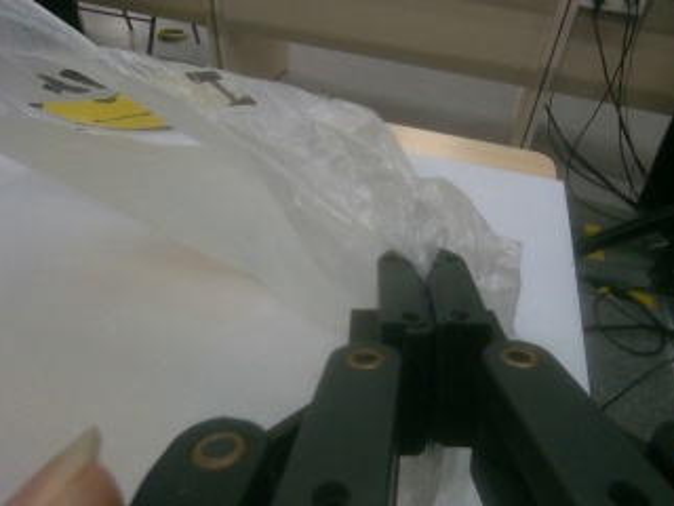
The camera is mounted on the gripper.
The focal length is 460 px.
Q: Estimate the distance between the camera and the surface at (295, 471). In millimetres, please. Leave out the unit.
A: 51
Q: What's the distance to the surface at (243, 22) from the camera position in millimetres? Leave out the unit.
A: 1704
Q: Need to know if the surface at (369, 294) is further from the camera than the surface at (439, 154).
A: no
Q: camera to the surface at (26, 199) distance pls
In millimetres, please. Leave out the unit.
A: 387
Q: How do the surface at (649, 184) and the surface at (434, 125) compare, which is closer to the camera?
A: surface at (649, 184)
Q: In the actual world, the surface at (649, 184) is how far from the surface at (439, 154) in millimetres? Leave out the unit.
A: 1064
